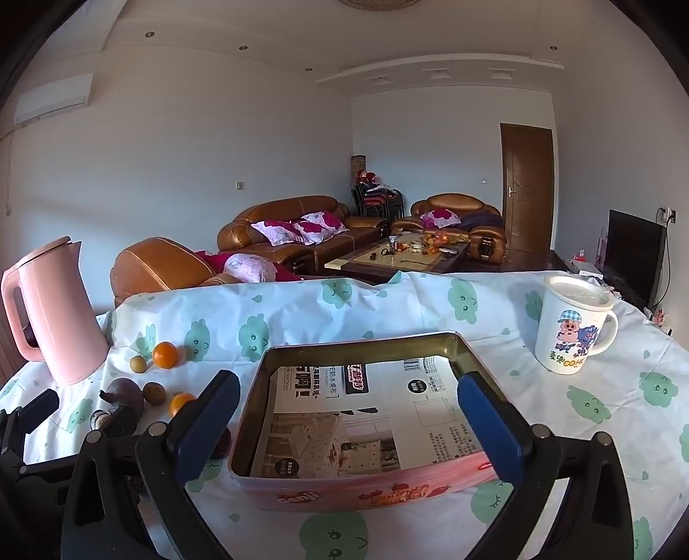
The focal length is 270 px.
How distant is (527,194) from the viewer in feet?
10.721

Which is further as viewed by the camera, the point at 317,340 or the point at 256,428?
the point at 317,340

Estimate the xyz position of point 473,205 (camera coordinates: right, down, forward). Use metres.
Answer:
(1.845, -1.346, 3.424)

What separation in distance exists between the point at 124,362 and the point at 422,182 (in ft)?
14.887

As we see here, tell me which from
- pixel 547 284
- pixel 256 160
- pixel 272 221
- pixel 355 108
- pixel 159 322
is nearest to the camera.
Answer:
pixel 547 284

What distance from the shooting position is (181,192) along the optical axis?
6.653ft

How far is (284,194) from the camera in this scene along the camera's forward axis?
319.7 cm

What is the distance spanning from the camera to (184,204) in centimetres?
208.6

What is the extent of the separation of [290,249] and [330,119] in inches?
115.05

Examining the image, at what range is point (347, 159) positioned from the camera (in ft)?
13.858

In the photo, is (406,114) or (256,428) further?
(406,114)

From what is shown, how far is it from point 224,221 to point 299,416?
109.95 inches

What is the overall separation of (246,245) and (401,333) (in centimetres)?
235.8

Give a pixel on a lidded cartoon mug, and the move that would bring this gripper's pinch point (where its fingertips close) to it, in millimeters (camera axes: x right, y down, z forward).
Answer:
(568, 328), offset (236, -3, 80)

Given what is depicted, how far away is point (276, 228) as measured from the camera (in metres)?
2.400

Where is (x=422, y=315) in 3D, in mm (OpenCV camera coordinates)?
(96, 24, 331)

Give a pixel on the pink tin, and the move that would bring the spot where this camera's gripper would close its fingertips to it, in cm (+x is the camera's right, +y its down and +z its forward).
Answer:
(366, 486), offset (1.0, 7.3, -0.4)

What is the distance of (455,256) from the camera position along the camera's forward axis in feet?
6.049

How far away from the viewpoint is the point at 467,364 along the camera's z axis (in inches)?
9.32
